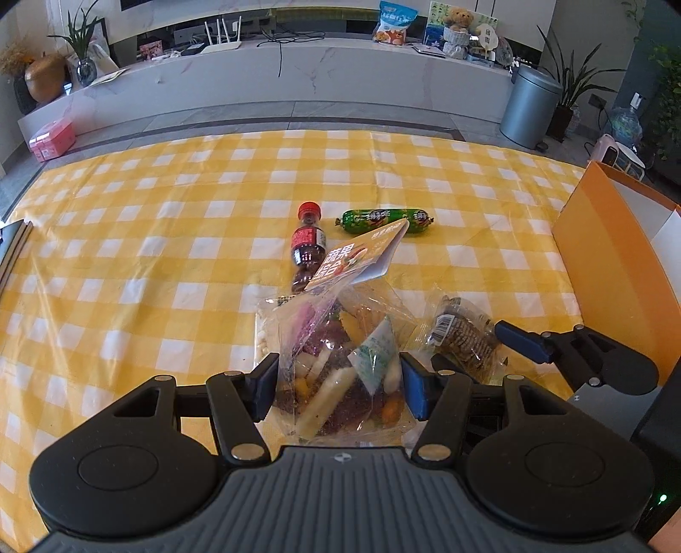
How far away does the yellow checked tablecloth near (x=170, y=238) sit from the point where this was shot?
28.8 cm.
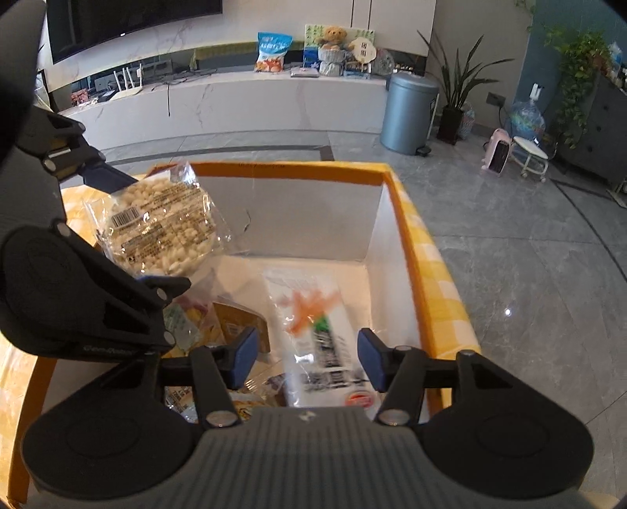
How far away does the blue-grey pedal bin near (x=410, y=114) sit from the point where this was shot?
119.7 cm.
